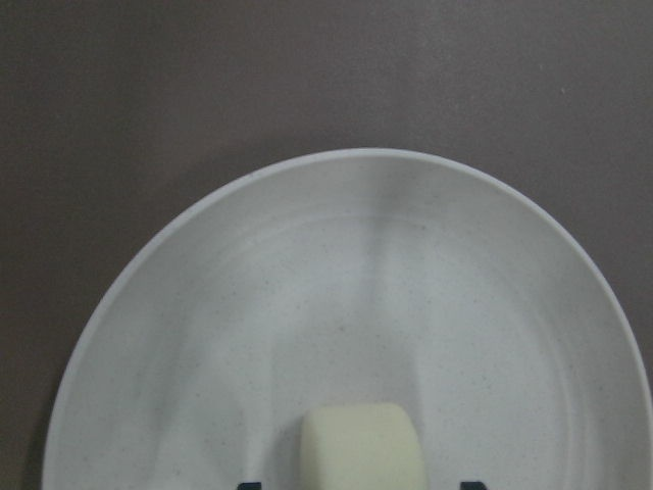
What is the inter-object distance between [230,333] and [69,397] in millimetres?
52

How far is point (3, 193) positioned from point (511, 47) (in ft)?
0.682

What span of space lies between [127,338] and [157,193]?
0.053m

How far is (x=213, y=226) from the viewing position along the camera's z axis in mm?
154

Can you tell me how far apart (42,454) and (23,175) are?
0.093m

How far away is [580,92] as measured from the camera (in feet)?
0.695

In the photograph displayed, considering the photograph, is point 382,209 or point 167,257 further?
point 382,209

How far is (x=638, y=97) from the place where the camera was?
21.8 centimetres

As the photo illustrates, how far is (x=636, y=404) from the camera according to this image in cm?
17.3

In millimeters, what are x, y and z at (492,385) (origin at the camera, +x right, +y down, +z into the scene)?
(64, 53, 183)

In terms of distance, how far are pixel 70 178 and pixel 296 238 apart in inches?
3.18

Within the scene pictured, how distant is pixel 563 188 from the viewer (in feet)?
0.670

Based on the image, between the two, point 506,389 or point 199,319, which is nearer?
point 199,319

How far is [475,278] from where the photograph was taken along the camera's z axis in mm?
184

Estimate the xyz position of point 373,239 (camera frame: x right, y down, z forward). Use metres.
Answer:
(0.018, -0.003, 0.178)

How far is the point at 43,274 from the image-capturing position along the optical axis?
15.8cm

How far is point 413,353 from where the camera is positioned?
17.8 cm

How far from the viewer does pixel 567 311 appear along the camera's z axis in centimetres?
17.9

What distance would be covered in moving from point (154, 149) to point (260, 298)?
66 millimetres

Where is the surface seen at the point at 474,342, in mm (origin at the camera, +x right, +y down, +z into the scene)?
(57, 37, 184)

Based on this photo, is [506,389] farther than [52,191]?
Yes
